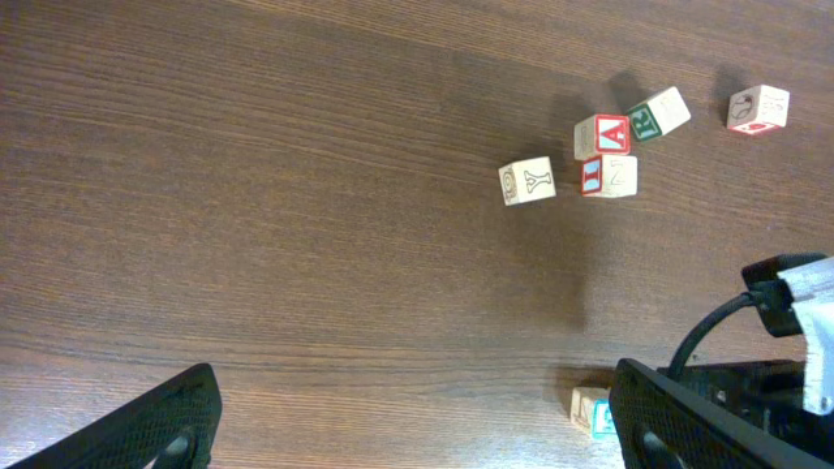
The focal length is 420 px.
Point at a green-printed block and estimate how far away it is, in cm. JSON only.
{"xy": [644, 123], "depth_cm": 34.8}
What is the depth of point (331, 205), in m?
0.32
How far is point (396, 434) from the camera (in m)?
0.32
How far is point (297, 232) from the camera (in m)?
0.31
